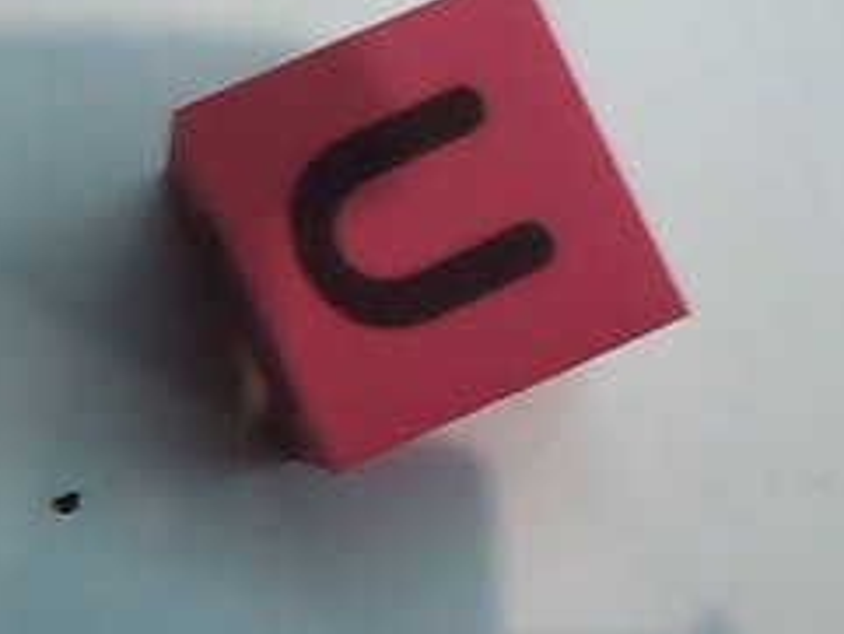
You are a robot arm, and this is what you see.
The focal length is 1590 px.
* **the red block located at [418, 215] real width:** 5 centimetres.
